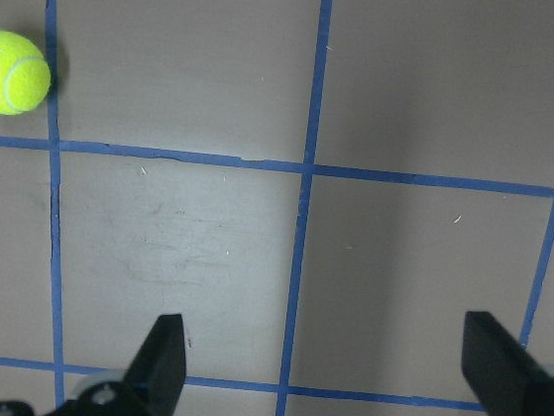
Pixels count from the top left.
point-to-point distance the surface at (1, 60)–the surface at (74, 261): 19.6 cm.
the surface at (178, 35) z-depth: 41.1 cm.
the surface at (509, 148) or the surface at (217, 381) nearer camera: The surface at (509, 148).
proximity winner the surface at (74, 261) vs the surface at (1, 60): The surface at (1, 60).
